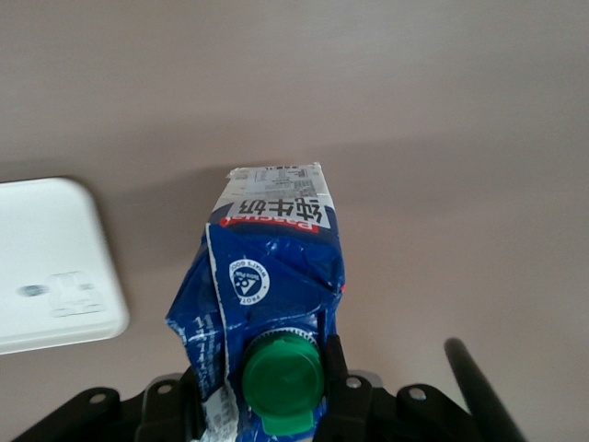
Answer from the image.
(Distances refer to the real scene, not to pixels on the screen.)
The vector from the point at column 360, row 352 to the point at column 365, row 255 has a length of 164 mm.
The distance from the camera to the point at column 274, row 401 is 124 mm.
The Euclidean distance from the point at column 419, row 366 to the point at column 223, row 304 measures 527 mm.
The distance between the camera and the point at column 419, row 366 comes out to 561 mm.
